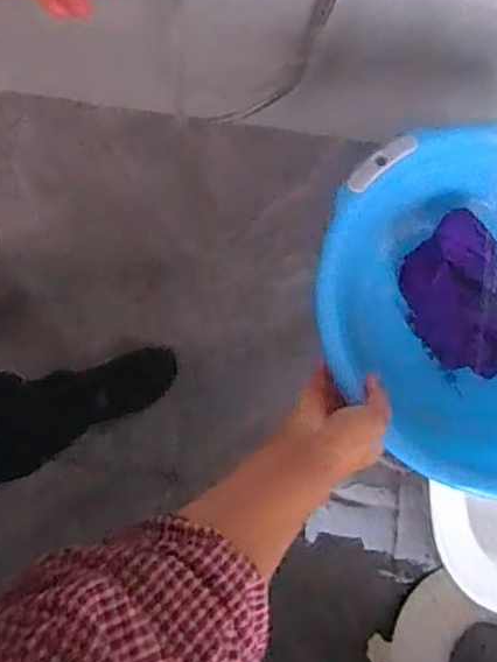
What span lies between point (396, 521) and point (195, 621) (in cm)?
95.3

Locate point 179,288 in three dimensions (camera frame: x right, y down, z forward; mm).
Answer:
(-124, -88, 1223)

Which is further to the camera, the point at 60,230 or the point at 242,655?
the point at 60,230

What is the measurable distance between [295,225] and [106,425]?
0.48 m

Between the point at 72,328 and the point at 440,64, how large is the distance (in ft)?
2.50

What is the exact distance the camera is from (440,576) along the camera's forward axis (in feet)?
3.94

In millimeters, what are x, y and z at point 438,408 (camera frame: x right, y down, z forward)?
(183, 67, 652)

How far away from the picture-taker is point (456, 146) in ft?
2.00

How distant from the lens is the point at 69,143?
1223 millimetres

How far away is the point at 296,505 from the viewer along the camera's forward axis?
50.0 centimetres

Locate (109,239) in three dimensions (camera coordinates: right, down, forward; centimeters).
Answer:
(-25.7, -17.9, 123.3)

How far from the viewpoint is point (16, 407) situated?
3.512ft

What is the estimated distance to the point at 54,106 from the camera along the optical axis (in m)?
1.21

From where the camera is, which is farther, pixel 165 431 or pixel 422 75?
pixel 165 431

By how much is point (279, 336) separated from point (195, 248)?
0.22 meters

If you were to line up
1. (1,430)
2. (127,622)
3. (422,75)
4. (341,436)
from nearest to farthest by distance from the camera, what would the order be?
(127,622)
(341,436)
(422,75)
(1,430)

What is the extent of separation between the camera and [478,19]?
0.67 metres

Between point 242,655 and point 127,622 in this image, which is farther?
point 242,655

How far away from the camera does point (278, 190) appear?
1217 mm

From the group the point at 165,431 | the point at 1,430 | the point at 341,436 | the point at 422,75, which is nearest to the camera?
the point at 341,436

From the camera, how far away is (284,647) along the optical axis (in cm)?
123.6

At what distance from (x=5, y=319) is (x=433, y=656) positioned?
0.89 metres

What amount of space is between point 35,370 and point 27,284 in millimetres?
154
